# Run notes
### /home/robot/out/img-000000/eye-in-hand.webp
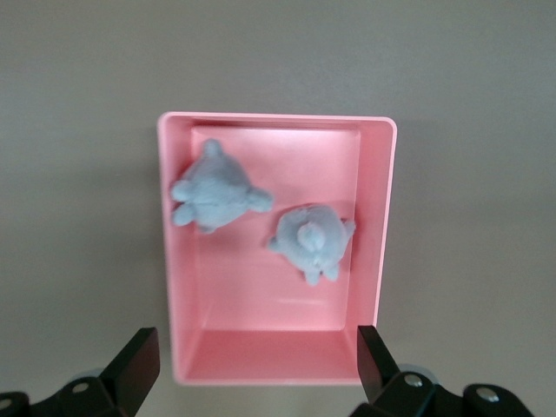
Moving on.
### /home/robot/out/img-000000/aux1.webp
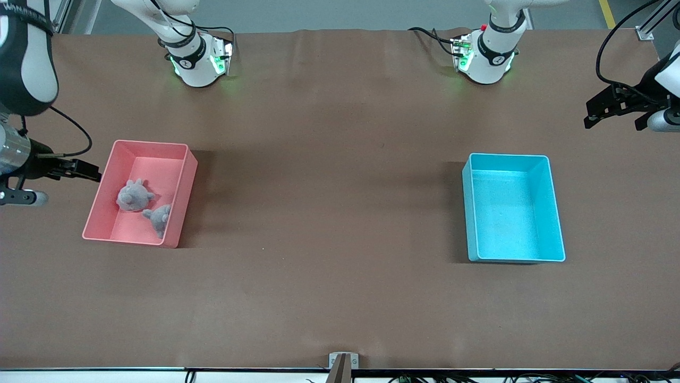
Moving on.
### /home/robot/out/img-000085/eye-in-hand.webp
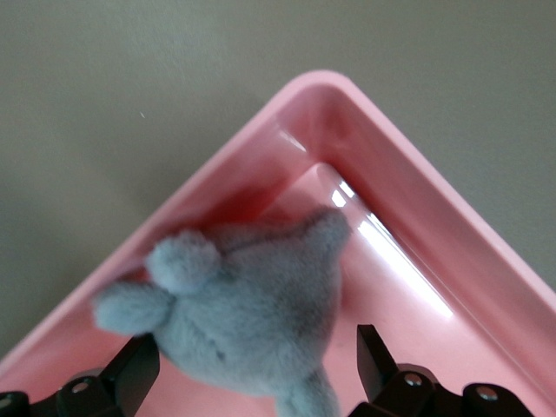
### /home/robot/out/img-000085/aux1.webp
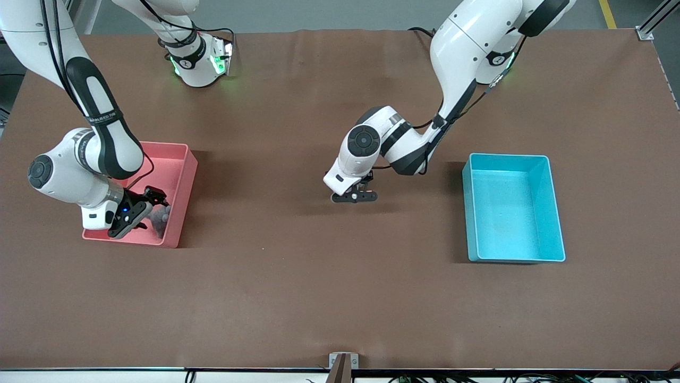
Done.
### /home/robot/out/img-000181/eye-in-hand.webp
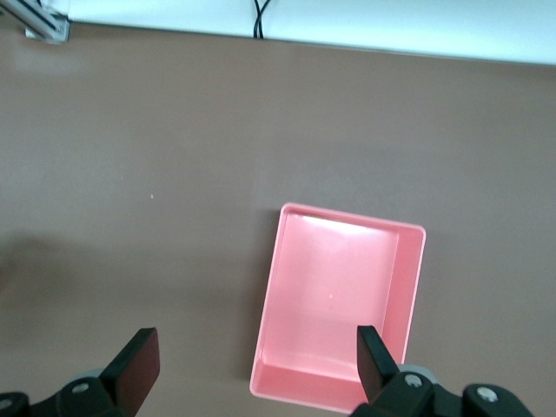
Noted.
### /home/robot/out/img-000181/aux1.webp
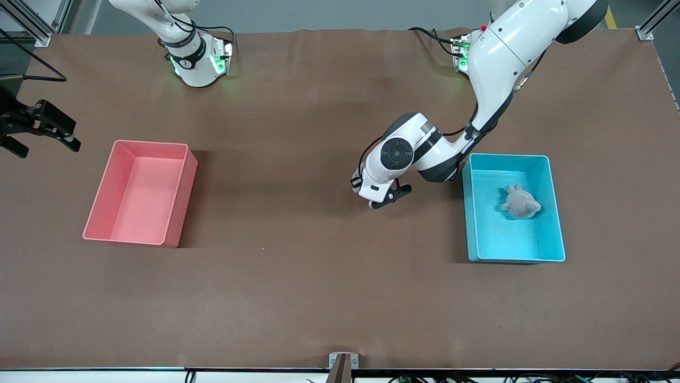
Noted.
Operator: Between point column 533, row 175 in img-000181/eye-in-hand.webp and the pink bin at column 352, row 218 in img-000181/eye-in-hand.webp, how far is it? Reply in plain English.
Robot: Somewhere around 37.5 cm.
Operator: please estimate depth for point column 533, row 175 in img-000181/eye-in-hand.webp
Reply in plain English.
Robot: About 63.9 cm.
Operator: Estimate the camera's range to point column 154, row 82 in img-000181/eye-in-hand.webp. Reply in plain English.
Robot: About 66.3 cm.
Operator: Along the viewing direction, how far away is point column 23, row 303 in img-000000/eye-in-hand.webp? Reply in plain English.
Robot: It's 48.3 cm away.
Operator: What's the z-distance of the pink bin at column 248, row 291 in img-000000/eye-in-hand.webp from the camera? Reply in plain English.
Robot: Around 48.8 cm.
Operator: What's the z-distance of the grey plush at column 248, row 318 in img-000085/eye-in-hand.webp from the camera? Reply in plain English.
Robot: Depth: 12.9 cm.
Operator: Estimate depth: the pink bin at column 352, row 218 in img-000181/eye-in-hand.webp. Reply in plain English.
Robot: 58.3 cm or so.
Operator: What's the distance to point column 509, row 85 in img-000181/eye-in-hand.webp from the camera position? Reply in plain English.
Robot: Maybe 64.4 cm.
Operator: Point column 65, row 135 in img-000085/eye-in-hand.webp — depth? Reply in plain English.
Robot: It's roughly 22.7 cm from the lens.
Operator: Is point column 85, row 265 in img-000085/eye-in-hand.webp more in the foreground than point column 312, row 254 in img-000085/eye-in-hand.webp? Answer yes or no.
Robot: no
